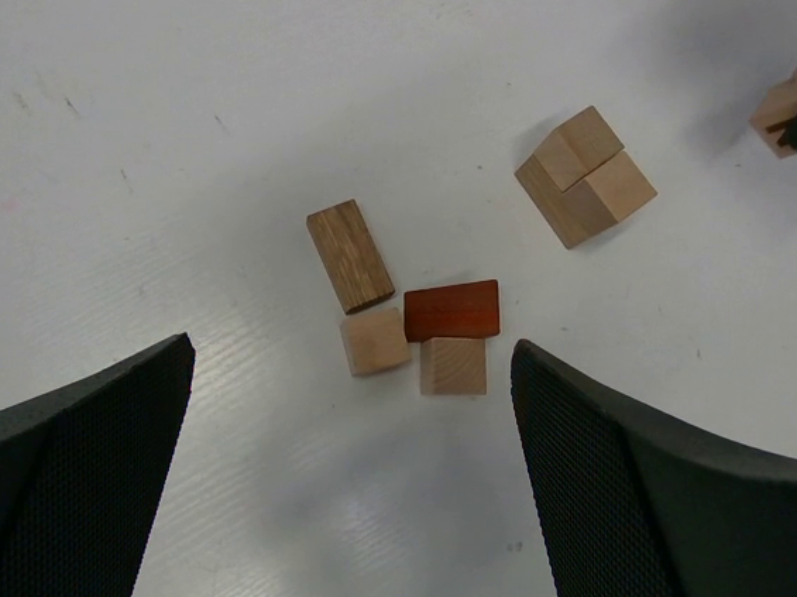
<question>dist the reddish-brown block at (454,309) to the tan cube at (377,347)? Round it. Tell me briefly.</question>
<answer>Roughly 5 cm in a straight line.</answer>
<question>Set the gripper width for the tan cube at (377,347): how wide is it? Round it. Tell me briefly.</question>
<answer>Something like 3 cm.</answer>
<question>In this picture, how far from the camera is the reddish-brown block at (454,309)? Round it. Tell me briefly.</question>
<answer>Close to 30 cm.</answer>
